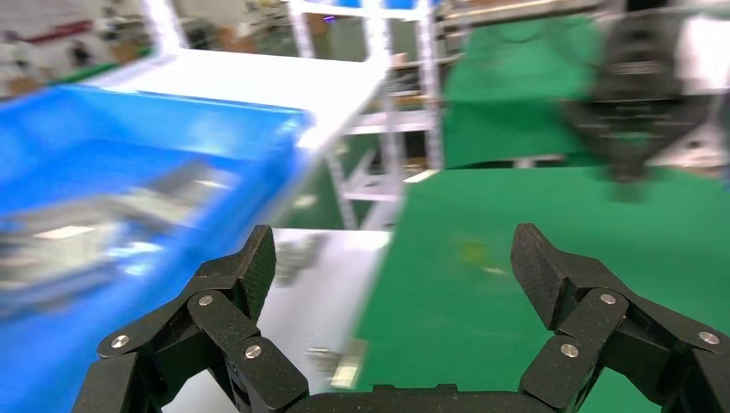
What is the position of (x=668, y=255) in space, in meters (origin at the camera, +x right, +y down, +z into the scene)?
(0.447, 0.065, 0.549)

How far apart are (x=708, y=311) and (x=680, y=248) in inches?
4.66

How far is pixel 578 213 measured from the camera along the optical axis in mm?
653

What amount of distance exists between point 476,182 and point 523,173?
0.10 meters

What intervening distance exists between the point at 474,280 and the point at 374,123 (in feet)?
3.18

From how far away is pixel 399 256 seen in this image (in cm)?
65.0

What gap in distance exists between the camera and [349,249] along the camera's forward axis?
2.765 feet

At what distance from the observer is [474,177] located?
805 mm

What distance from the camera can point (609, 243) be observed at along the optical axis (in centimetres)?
58.5

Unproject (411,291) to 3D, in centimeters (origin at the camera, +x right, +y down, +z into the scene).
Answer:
(7.2, 12.5, 58.5)

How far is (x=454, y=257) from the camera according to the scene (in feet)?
2.05

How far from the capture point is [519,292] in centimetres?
54.4

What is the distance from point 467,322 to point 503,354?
6.5 cm

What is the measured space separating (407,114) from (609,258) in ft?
3.17

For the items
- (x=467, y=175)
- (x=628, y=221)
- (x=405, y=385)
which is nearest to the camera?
(x=405, y=385)

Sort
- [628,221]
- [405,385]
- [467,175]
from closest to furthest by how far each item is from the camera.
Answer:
[405,385] → [628,221] → [467,175]

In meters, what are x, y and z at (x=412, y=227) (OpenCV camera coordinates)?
(0.088, 0.031, 0.707)

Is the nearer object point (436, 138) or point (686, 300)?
point (686, 300)

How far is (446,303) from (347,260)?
0.31m

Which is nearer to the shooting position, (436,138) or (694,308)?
(694,308)

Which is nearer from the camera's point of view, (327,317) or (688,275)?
(688,275)

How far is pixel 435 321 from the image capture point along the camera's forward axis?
531mm

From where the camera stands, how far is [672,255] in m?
0.55
